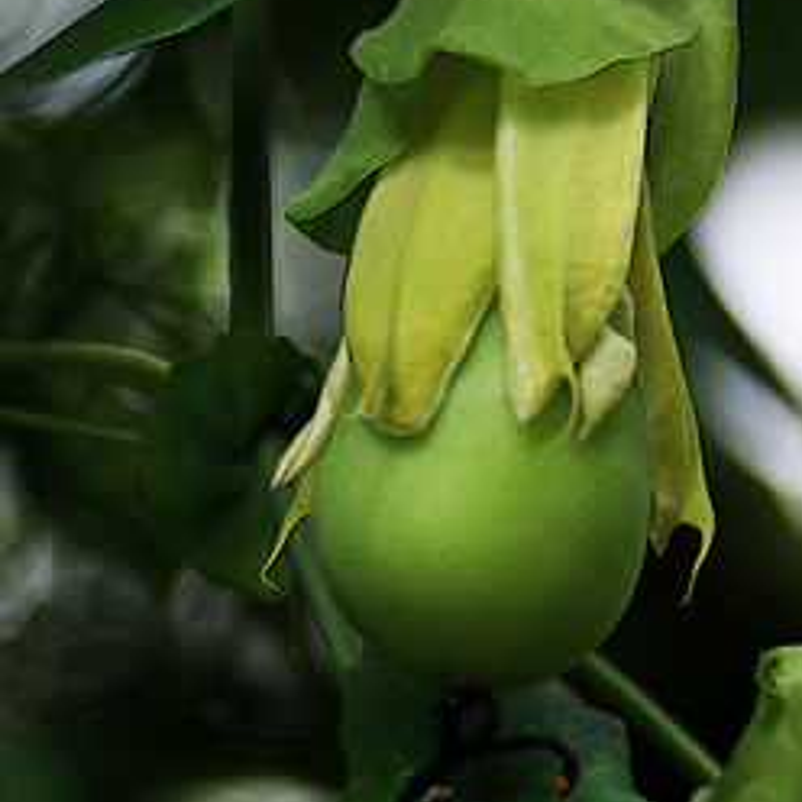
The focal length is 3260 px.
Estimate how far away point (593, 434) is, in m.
0.301
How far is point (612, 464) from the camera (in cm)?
30.2
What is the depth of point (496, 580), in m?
0.297
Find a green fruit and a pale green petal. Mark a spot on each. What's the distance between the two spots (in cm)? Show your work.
Green fruit: at (486, 531), depth ≈ 29.6 cm
Pale green petal: at (713, 46), depth ≈ 32.6 cm
Gap in the image plane ≈ 5.3 cm
Depth gap = 32.6 - 29.6 = 3.0 cm
Distance = √(gap in the image plane² + depth gap²) = √(5.3² + 3.0²) = 6.1 cm
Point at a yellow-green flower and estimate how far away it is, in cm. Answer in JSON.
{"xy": [538, 163], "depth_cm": 30.7}
